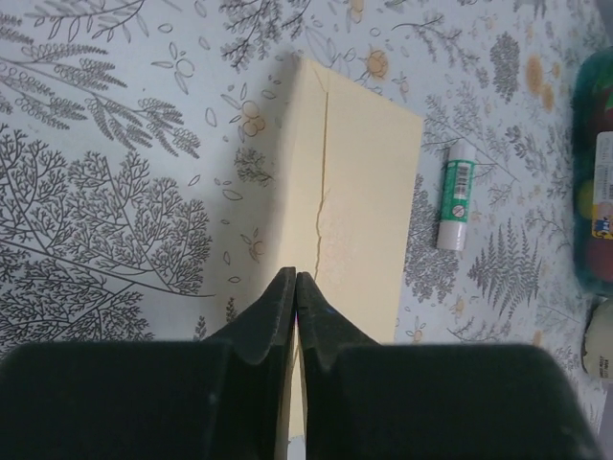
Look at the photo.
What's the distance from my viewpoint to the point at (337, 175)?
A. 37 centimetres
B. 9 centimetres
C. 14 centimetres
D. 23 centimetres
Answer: D
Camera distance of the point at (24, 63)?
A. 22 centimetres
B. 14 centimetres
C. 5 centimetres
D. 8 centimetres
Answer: B
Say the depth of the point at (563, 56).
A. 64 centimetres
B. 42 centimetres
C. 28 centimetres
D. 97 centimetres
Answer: B
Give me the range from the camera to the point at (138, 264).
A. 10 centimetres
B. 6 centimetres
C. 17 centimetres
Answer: C
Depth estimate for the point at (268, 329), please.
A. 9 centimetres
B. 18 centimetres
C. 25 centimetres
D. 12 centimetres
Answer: A
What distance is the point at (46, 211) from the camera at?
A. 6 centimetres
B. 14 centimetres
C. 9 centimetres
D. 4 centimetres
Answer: B
